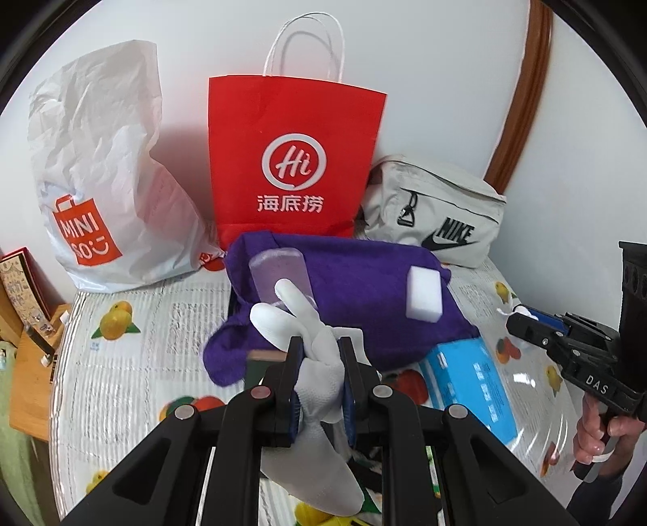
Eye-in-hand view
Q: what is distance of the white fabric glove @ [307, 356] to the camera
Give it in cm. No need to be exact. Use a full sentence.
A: In camera coordinates, the white fabric glove @ [307, 356] has a depth of 11cm.
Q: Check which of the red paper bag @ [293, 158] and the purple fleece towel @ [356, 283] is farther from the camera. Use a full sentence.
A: Between the purple fleece towel @ [356, 283] and the red paper bag @ [293, 158], the one that lies farther from the camera is the purple fleece towel.
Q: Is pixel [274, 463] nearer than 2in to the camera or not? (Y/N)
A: N
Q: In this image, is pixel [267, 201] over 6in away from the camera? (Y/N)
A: Y
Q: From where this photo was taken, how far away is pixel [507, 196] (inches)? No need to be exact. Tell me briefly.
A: The depth of pixel [507, 196] is 22in.
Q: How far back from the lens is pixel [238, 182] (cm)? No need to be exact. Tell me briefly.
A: The z-distance from the camera to pixel [238, 182] is 31cm.
